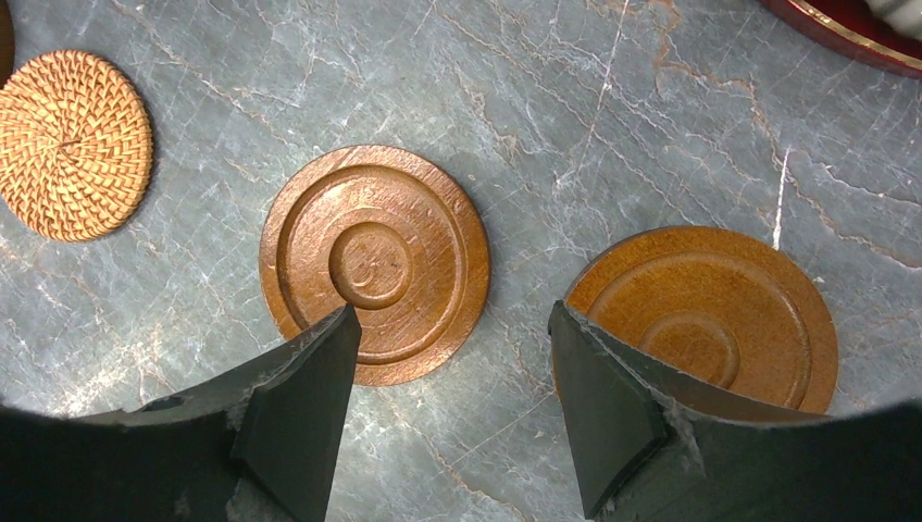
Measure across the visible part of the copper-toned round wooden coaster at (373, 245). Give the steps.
Physical size ≈ 10.7 cm
Edges: (277, 198), (474, 324)
Apparent size = √((474 - 277)² + (324 - 198)²) = 234 px
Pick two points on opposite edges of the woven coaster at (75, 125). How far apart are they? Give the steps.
Physical size ≈ 9.6 cm
Edges: (76, 51), (76, 240)
Apparent size = 240 - 51 = 189 px
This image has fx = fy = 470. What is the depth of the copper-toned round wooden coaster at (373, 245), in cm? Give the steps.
Distance from the camera = focal length × physical size / apparent size = 470 × 10.7 / 234 = 21.5 cm
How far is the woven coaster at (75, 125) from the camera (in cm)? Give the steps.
Distance from the camera = focal length × physical size / apparent size = 470 × 9.6 / 189 = 23.9 cm
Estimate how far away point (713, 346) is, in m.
0.192
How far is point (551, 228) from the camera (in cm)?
20.7
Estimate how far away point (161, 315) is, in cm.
24.7
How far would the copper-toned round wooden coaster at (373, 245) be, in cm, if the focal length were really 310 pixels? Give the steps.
Distance from the camera = focal length × physical size / apparent size = 310 × 10.7 / 234 = 14.2 cm
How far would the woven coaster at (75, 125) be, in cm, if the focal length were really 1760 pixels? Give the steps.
Distance from the camera = focal length × physical size / apparent size = 1760 × 9.6 / 189 = 89.4 cm
